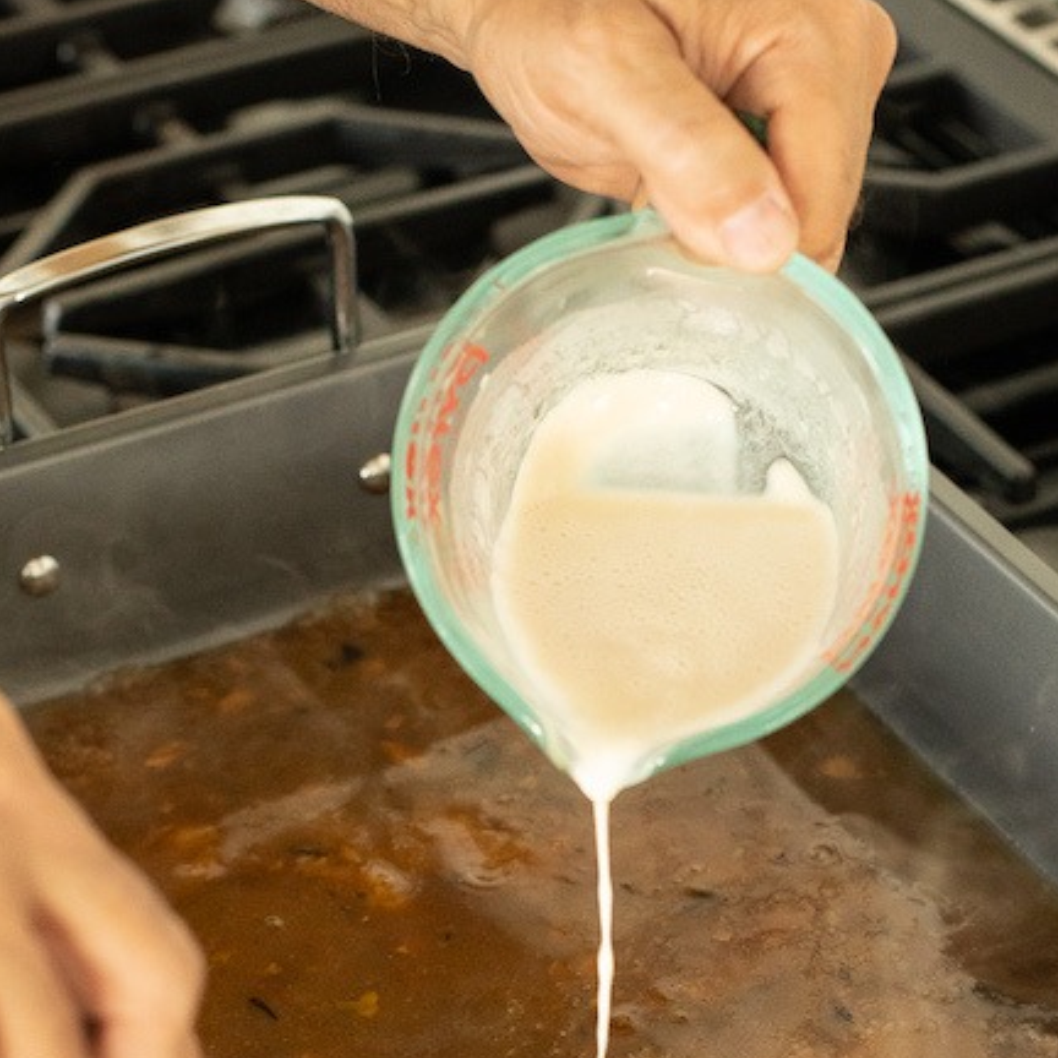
Is the width of the glass measuring cup located at (x=757, y=427) above 200 millimeters? -> No.
